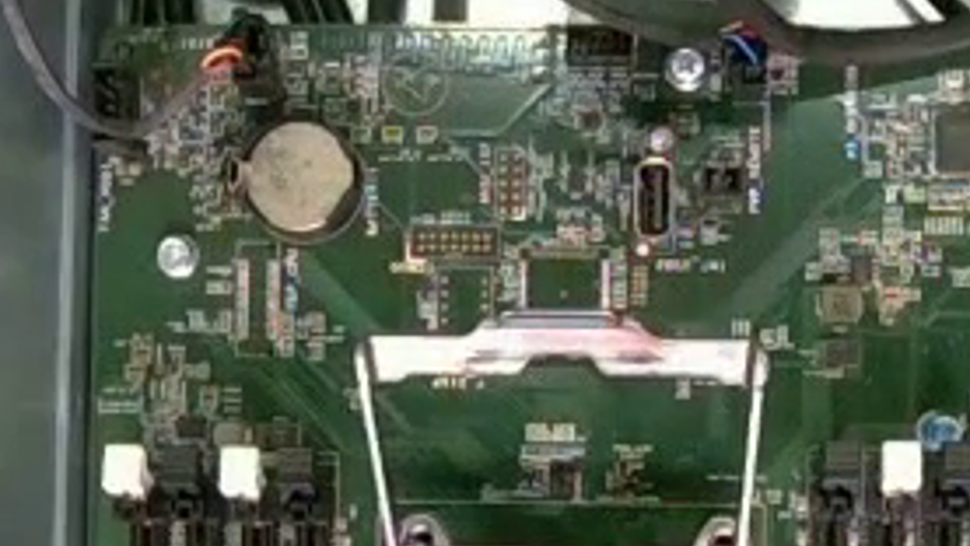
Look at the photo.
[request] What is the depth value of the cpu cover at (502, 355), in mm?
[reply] 256 mm
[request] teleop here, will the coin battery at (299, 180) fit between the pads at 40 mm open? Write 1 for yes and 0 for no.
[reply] 1
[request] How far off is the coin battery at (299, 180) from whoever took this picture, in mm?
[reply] 254 mm
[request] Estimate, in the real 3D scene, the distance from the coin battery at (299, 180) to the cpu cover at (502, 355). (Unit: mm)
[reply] 49 mm
